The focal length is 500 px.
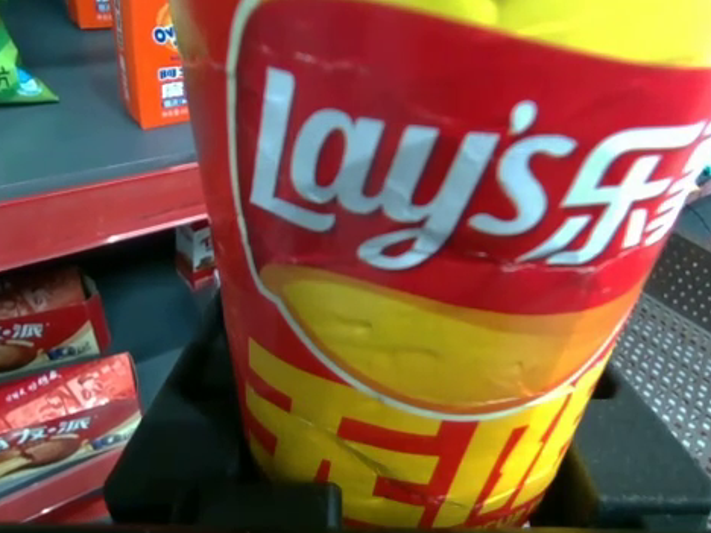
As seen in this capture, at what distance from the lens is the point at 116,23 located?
0.30 metres

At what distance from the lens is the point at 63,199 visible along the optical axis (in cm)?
30.0

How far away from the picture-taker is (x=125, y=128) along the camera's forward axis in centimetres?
34.5

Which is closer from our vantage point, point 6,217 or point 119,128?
point 6,217

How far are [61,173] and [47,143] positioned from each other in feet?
0.10

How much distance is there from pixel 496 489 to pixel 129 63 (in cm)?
33.5

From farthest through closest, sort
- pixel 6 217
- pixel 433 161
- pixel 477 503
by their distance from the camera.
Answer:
pixel 6 217
pixel 477 503
pixel 433 161

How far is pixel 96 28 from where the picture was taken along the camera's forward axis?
41.8 centimetres

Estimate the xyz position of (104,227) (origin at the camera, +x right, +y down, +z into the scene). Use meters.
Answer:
(-0.164, -0.026, 0.321)

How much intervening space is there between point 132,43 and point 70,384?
0.40 m

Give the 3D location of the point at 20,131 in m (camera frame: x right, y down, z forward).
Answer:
(-0.220, -0.089, 0.319)

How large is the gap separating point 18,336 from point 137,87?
17.22 inches

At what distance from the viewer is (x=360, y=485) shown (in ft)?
0.22

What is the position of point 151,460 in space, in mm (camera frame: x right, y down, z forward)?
(-30, 29, 73)

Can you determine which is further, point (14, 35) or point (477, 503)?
point (14, 35)

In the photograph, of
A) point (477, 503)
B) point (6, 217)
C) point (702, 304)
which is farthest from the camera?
point (702, 304)

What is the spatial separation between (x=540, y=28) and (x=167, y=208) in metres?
0.34

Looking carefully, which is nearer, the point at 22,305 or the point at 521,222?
the point at 521,222

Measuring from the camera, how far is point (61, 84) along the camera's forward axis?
14.21 inches

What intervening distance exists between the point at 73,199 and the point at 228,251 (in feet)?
0.97

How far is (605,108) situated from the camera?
0.04 m

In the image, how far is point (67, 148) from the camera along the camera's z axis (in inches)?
12.59

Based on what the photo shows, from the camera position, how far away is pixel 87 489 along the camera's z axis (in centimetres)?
62.7
